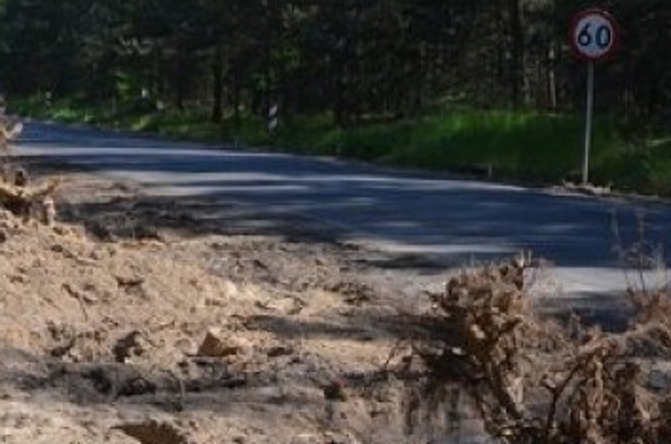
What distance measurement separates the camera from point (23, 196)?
45.3ft

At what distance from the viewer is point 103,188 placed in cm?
2059

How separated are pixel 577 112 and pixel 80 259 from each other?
69.2ft

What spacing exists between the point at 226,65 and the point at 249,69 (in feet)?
3.92

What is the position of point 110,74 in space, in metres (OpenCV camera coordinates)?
(-10.05, -6.57, 68.08)

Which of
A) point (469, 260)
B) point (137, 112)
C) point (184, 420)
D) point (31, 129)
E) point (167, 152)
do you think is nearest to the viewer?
point (184, 420)

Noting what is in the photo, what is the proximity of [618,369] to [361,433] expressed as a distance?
9.51 ft

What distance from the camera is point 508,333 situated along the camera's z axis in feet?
16.8

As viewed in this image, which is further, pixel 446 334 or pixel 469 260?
pixel 469 260

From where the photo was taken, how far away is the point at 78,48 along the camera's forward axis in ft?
227

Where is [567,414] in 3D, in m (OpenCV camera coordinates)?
(0.71, 0.59, 4.72)

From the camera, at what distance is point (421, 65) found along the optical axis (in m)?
43.6

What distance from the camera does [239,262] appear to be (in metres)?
13.1

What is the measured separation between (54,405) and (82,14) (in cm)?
6292

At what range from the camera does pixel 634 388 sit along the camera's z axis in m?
4.66

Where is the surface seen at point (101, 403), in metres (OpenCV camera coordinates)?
(-1.23, 0.95, 7.93)

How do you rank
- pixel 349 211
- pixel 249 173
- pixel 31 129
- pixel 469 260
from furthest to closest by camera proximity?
pixel 31 129 → pixel 249 173 → pixel 349 211 → pixel 469 260

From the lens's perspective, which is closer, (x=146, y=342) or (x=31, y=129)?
(x=146, y=342)

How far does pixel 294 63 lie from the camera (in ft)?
152

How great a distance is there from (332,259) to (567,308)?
3.79 meters

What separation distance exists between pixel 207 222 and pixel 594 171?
33.1 ft

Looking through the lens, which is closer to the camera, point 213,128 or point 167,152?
point 167,152

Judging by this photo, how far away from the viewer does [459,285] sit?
17.2ft
